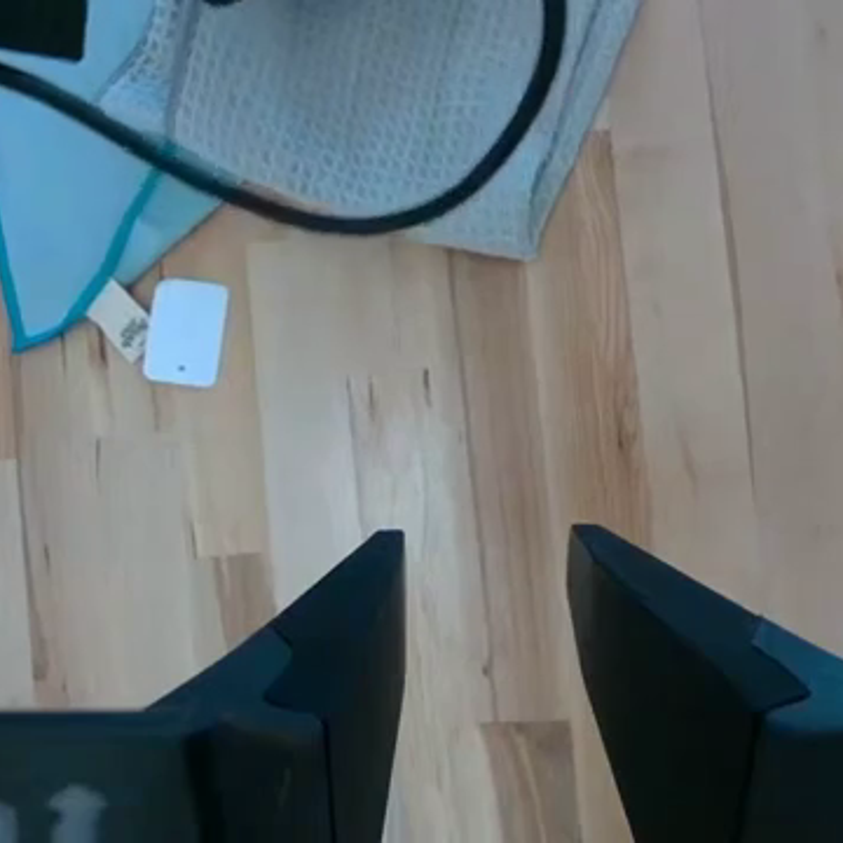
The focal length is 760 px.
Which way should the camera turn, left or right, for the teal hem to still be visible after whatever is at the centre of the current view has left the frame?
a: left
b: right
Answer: a
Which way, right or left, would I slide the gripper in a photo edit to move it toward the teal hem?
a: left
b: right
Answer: a
